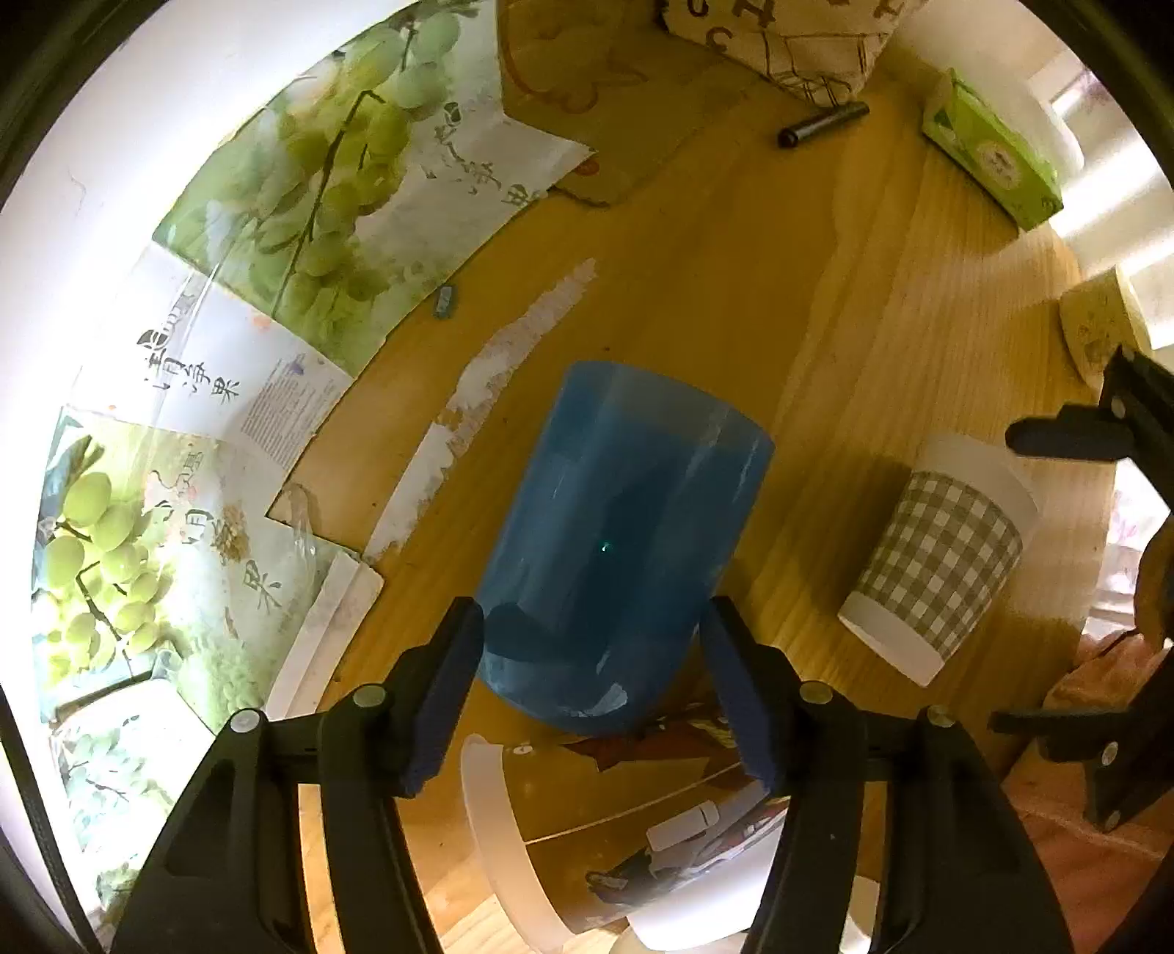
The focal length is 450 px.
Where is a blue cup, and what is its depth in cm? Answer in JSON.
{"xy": [642, 481], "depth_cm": 10.9}
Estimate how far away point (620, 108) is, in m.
0.180
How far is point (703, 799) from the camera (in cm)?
10.5
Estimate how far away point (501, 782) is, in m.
0.110
